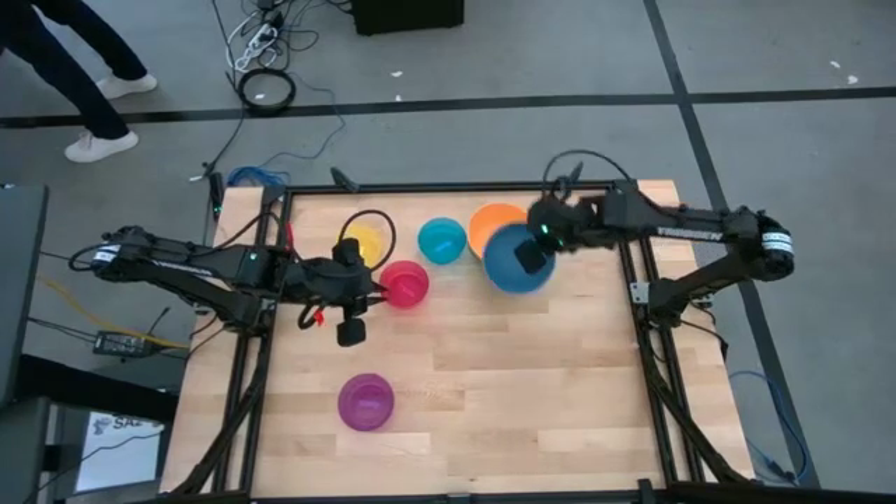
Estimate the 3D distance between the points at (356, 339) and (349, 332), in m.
0.017
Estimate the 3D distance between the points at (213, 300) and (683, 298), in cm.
91.6
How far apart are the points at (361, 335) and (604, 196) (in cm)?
45.5
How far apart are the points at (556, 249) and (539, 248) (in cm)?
4.4
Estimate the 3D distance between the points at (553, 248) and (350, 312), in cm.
40.2
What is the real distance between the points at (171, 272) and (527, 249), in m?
0.644
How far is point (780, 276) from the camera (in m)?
0.683
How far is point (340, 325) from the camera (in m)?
0.769
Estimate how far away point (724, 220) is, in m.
0.661
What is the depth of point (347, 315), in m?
0.769
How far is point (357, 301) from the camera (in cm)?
77.4
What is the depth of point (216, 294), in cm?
86.4
